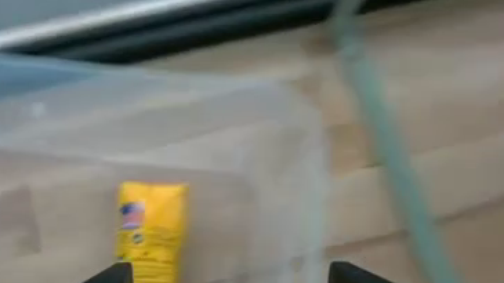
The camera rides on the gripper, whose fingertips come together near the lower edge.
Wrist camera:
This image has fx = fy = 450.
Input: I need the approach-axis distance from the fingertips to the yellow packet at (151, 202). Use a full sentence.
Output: Looking down the gripper's axis, the fingertips are behind the yellow packet at (151, 202) by 11.2 centimetres.
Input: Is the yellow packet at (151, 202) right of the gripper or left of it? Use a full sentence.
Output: From the hand's current position, the yellow packet at (151, 202) is to the left.
